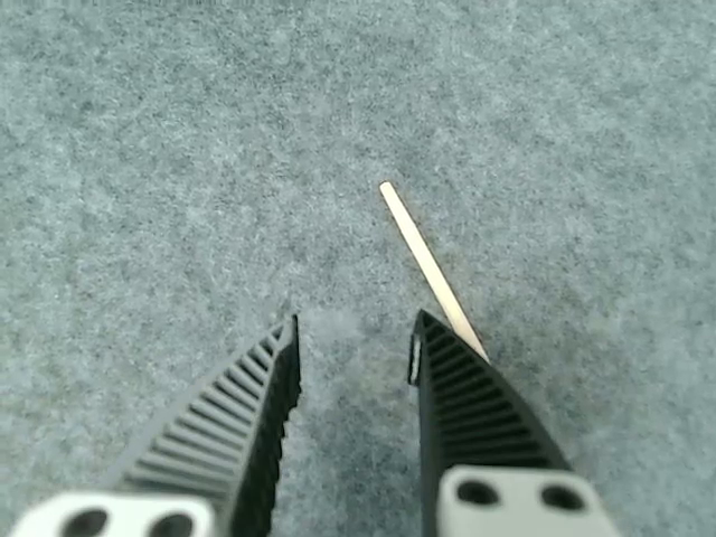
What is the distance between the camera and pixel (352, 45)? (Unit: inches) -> 7.9
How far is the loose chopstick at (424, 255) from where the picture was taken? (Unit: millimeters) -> 175
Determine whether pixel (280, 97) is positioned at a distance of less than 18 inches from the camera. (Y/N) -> Y
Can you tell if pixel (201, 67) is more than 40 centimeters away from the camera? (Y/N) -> N
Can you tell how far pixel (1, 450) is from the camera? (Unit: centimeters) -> 14.5
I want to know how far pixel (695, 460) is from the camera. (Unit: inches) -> 6.4
